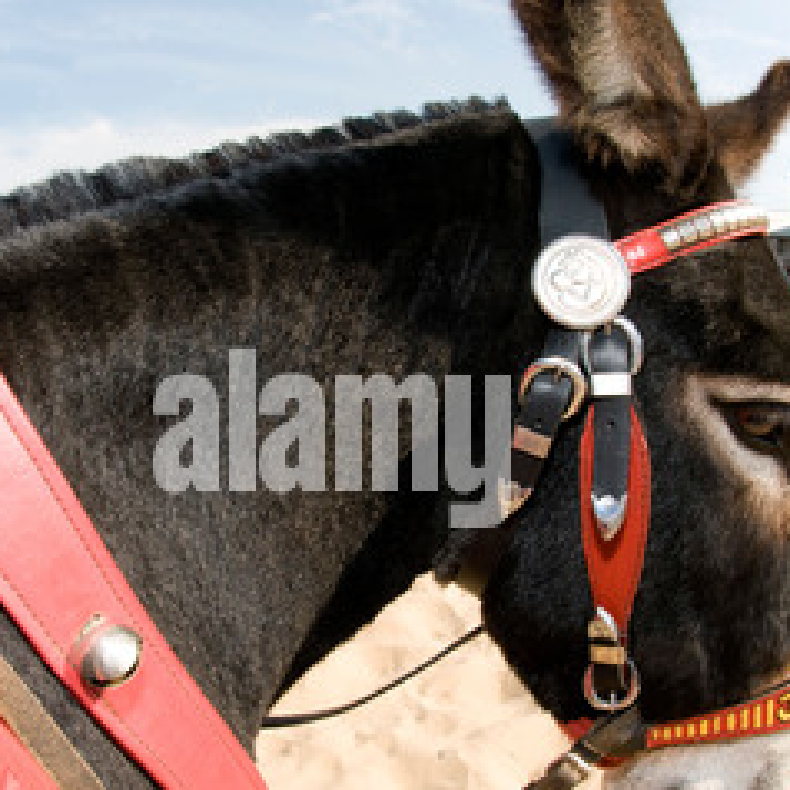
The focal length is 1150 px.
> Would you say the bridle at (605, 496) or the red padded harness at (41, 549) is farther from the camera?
the bridle
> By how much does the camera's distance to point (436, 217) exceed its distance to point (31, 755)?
around 17.0 cm
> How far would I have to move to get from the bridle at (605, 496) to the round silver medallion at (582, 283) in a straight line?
around 13.2 cm
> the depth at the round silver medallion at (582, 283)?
around 69.8 cm
